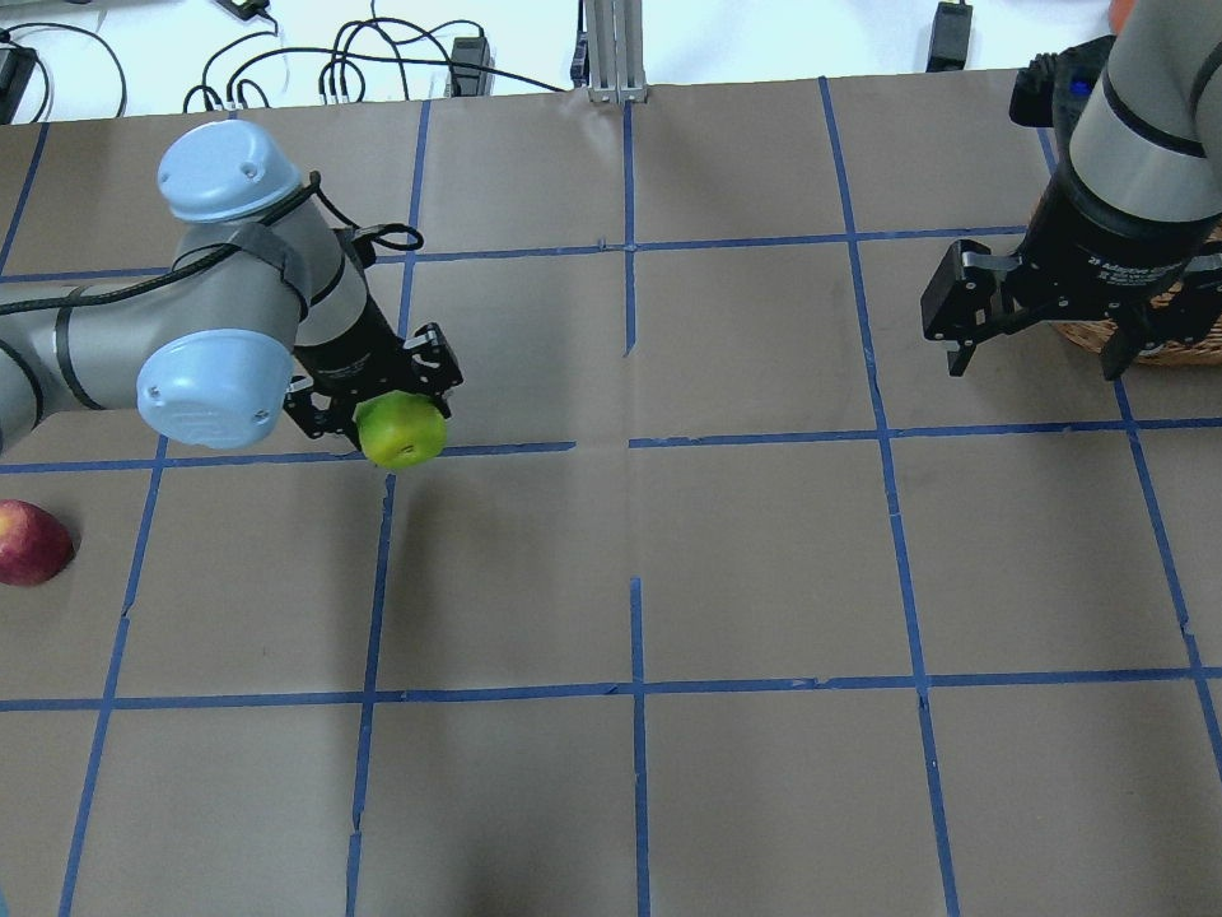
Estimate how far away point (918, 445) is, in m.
0.868
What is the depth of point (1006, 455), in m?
0.861
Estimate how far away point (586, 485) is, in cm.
86.9
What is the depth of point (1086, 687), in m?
0.767
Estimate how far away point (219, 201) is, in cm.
52.1
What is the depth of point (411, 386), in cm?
75.5
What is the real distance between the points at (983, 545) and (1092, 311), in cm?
38.4
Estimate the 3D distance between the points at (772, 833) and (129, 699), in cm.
58.0
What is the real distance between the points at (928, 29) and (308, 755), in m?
1.161
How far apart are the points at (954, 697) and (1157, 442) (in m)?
0.333
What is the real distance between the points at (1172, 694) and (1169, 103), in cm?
60.5
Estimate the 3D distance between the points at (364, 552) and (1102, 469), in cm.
70.9
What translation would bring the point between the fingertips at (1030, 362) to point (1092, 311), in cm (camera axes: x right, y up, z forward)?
0.1, 2.0, -7.0
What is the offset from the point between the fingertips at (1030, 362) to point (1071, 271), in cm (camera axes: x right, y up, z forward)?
-3.9, 3.0, -12.5
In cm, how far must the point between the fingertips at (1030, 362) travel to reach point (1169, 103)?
23.5
